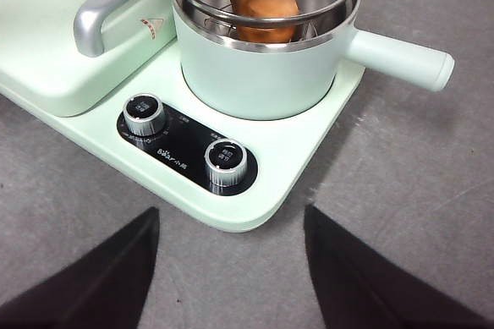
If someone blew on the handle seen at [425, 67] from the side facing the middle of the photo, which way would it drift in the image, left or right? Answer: right
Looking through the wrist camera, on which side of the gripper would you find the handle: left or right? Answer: right
